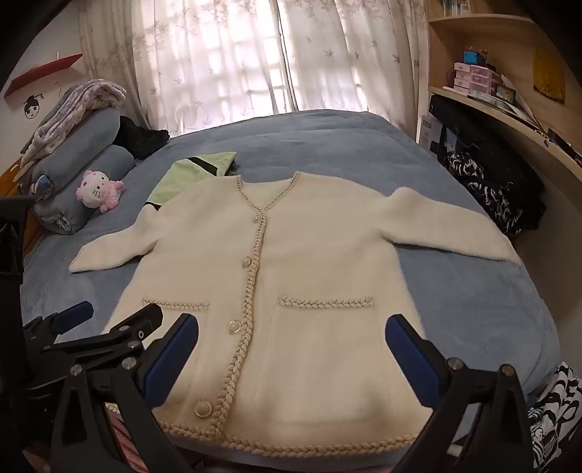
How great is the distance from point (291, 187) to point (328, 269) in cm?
28.9

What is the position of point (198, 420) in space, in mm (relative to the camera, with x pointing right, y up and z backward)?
(-107, -195, -184)

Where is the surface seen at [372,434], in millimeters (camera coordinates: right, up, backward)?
(91, -206, -174)

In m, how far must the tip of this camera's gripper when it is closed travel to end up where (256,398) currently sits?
0.173

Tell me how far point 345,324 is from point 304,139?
767 mm

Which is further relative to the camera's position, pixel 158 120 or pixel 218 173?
pixel 158 120

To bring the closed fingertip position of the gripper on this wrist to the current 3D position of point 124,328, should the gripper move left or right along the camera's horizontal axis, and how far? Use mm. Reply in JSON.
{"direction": "left", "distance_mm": 104}

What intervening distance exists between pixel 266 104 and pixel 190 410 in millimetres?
1531

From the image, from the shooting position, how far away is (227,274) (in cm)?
38.6

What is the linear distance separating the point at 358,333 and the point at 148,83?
5.831 feet

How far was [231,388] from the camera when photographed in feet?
0.721

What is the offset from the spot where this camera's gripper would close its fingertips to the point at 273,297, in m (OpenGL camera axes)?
(-0.029, -0.037, -0.215)

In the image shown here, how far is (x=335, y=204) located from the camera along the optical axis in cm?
50.7

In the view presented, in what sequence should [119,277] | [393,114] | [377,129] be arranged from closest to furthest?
[119,277], [377,129], [393,114]

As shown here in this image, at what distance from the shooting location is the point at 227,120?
1275 millimetres

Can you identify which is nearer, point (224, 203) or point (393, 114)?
point (224, 203)

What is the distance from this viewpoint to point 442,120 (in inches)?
32.10

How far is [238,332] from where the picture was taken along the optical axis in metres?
0.296

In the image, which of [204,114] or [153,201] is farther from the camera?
[204,114]

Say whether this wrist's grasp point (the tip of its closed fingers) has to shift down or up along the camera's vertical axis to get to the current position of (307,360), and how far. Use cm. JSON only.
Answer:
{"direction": "down", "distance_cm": 10.5}

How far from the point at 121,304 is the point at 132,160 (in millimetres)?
1061

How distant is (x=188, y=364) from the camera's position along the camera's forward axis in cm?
26.2

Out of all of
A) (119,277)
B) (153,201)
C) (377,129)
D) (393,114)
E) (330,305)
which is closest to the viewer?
(330,305)

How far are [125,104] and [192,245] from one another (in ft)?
5.187

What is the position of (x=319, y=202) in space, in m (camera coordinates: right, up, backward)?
(0.067, 0.114, -0.519)

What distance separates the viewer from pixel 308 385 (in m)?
0.236

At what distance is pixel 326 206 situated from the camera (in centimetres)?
50.5
